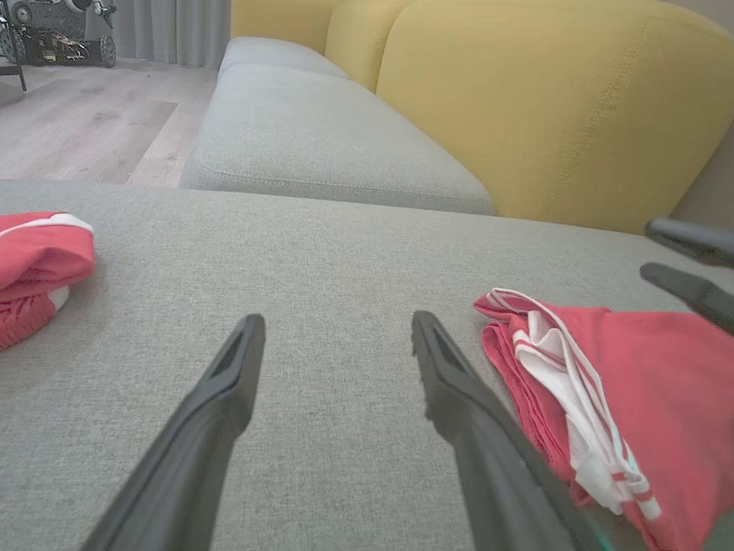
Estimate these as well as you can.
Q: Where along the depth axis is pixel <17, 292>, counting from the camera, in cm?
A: Approx. 17.9 centimeters
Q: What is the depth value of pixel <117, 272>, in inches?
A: Approx. 9.8 inches
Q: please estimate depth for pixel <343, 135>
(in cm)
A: Approx. 71.8 centimeters
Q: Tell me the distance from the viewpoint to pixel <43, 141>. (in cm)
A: Approx. 128.3 centimeters
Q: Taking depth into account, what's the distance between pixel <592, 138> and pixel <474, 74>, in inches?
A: Approx. 14.8 inches
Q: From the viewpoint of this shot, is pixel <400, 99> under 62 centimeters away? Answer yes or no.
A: No
